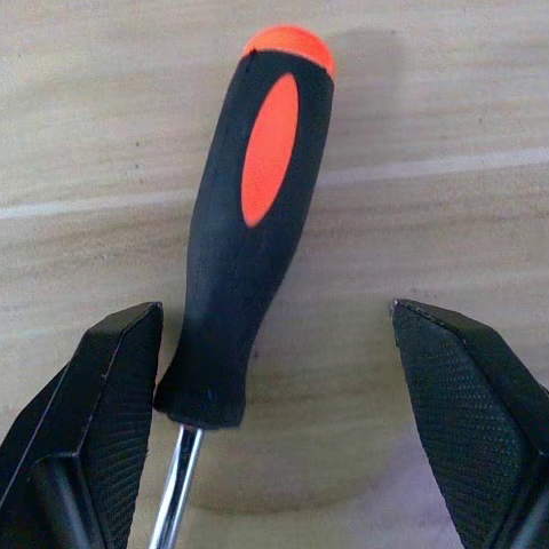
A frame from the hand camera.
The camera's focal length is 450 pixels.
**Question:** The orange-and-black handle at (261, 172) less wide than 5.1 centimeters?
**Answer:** yes

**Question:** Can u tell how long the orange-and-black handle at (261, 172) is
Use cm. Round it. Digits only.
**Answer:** 9

